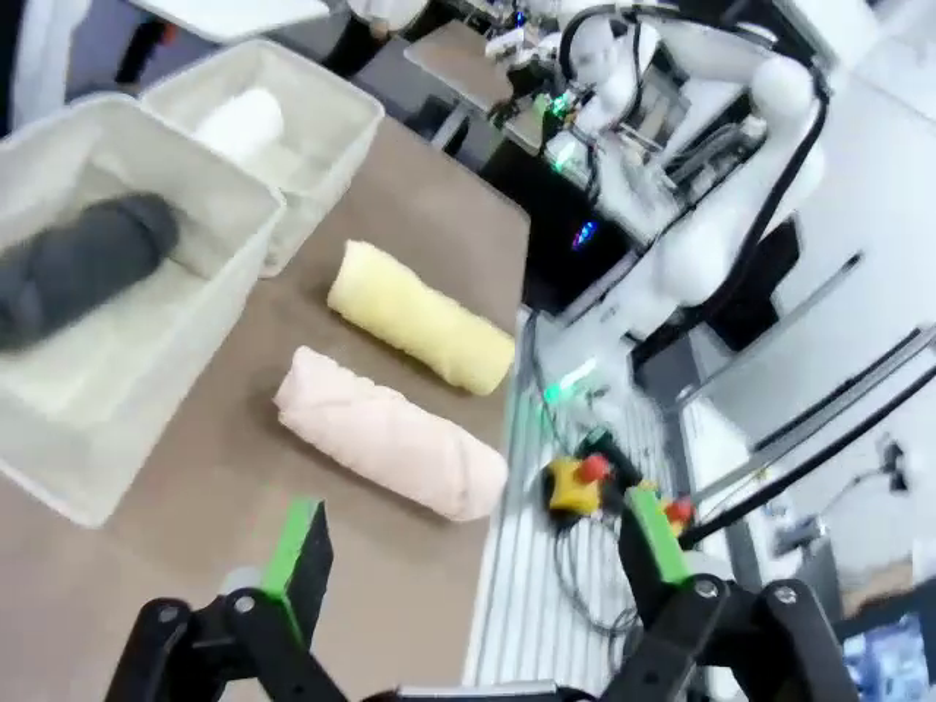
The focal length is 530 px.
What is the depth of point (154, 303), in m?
0.423
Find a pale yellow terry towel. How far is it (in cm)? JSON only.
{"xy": [375, 293], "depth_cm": 53.0}
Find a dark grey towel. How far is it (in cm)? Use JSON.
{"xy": [73, 266], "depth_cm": 32.6}
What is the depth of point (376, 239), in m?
0.682
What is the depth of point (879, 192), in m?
2.317
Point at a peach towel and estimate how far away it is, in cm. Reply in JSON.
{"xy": [407, 449], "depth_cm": 43.1}
